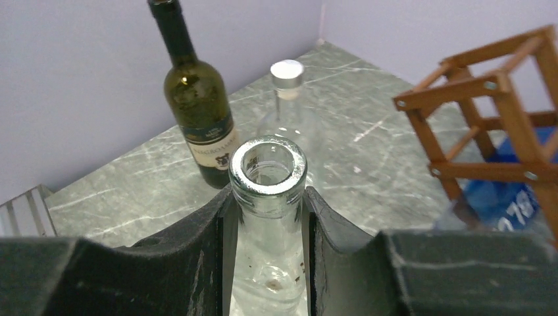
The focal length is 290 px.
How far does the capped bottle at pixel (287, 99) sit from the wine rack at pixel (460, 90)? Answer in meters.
About 0.180 meters.
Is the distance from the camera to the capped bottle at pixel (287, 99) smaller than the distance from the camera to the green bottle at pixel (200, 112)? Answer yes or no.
Yes.
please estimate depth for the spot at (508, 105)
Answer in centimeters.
About 27.4 centimeters.
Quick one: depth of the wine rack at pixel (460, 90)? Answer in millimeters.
About 296 millimeters.
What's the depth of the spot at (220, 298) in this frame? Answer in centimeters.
About 10.0 centimeters.
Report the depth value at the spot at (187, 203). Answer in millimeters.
About 463 millimeters.
